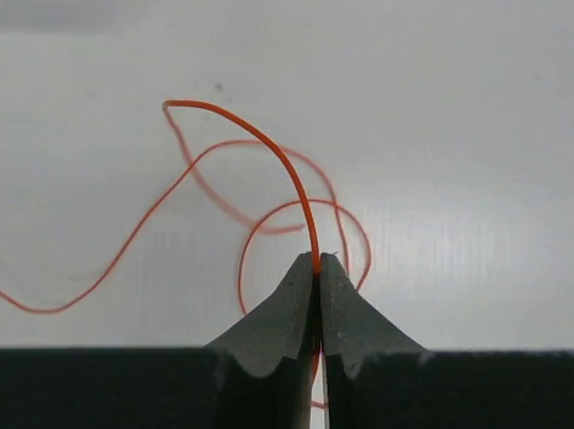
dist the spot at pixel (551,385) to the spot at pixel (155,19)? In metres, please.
Approximately 0.363 metres

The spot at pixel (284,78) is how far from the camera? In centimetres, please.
Approximately 33.7 centimetres

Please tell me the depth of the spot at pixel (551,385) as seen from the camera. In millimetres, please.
Approximately 31 millimetres

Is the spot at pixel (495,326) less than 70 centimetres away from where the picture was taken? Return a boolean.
True

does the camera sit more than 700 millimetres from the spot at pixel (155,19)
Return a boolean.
False

